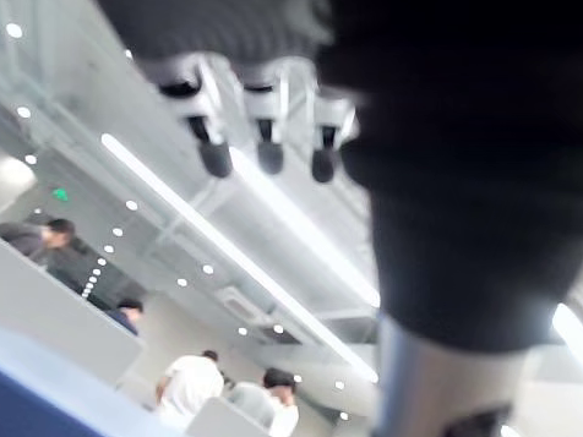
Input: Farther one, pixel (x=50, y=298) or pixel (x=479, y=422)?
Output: Pixel (x=50, y=298) is more distant.
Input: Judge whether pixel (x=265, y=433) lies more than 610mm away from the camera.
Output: Yes
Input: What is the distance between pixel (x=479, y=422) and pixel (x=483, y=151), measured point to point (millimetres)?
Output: It's about 60mm.
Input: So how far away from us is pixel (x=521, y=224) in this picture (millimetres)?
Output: Its depth is about 44mm.
